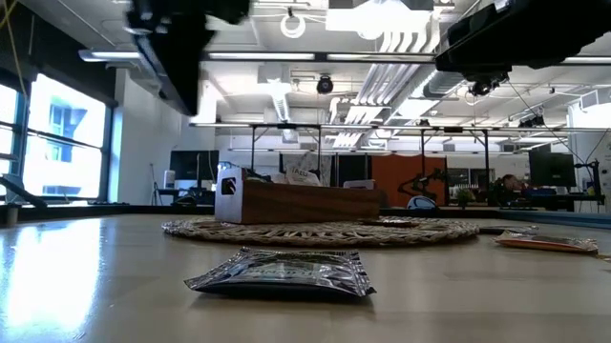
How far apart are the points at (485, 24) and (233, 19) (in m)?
0.24
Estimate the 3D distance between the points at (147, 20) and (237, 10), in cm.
10.9
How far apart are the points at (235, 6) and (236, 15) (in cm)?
2.7
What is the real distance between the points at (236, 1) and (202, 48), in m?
0.06
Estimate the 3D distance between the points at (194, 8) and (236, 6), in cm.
9.2
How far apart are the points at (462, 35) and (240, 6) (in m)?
0.23
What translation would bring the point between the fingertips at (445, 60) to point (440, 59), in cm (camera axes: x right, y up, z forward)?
0.0, 0.4, 0.8
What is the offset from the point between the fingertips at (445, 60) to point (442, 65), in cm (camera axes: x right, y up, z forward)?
0.2, -0.1, 0.9
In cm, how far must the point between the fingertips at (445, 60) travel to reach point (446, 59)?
1.1
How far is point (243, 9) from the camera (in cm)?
29.1
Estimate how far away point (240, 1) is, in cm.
28.8
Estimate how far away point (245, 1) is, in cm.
29.1
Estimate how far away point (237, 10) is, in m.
0.30
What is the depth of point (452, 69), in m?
0.25
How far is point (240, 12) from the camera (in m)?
0.31
